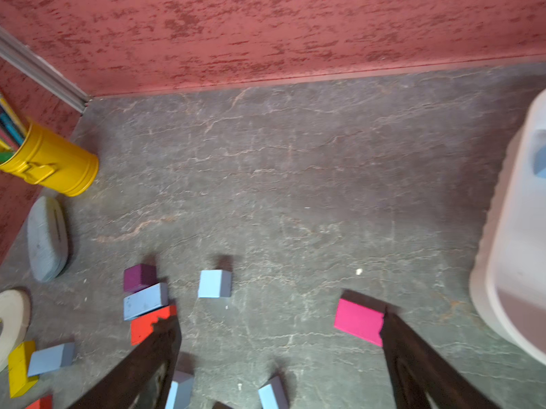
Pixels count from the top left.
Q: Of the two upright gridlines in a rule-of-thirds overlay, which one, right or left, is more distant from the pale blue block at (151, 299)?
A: right
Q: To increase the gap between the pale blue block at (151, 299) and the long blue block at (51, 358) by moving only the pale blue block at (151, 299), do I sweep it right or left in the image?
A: right
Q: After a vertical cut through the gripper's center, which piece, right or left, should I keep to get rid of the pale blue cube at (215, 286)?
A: right
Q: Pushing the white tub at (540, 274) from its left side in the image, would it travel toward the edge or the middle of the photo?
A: the edge
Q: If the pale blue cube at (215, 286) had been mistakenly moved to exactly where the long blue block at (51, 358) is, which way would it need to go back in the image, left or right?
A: right
